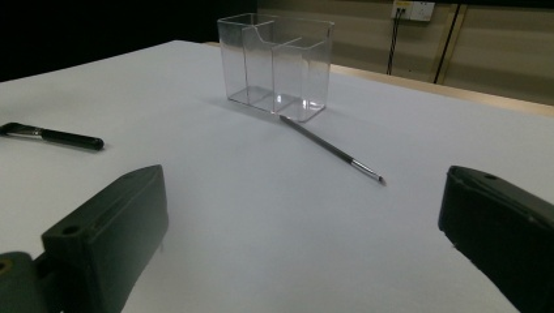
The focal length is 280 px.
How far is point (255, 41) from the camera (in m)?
0.309
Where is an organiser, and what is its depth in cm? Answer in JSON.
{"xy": [276, 47], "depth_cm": 29.6}
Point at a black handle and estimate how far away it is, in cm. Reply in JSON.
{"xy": [77, 140], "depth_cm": 28.9}
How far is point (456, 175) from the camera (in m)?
0.074
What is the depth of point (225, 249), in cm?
19.0
